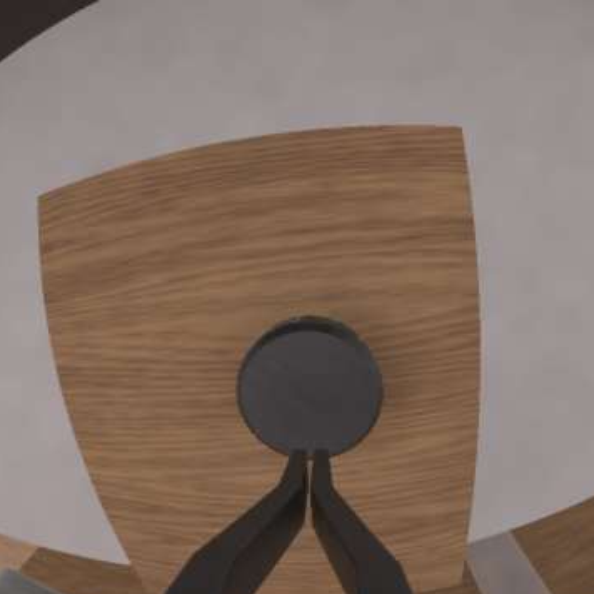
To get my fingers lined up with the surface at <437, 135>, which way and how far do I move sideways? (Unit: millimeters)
Looks like 75 mm to the right.
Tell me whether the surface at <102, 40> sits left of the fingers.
yes
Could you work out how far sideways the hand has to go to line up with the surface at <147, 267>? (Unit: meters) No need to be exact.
Roughly 0.12 m to the left for the surface at <147, 267>.
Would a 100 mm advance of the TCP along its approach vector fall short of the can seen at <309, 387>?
no
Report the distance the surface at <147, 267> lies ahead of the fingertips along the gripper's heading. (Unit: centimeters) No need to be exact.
Roughly 11 cm.
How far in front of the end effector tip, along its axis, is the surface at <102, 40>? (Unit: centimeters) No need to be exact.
11 cm from the fingertips.
